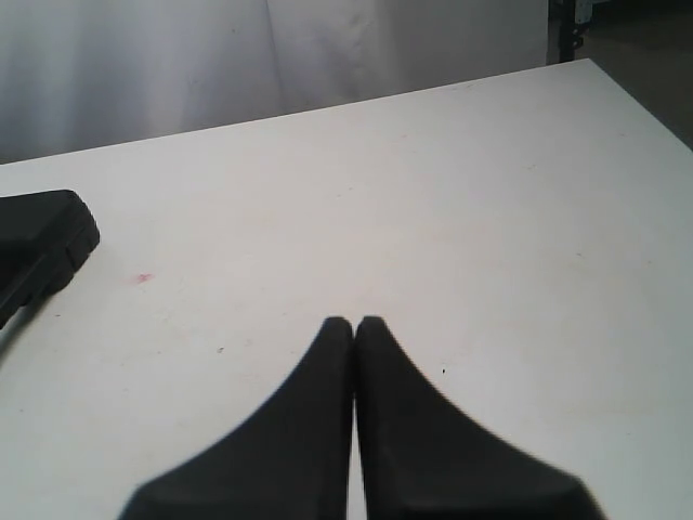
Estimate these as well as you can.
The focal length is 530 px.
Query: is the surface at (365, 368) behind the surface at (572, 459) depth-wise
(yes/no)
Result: No
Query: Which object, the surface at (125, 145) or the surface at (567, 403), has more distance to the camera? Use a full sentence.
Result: Looking at the surface at (125, 145) and the surface at (567, 403), the one further back is the surface at (125, 145).
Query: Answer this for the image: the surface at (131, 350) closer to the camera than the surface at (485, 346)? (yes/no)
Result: No
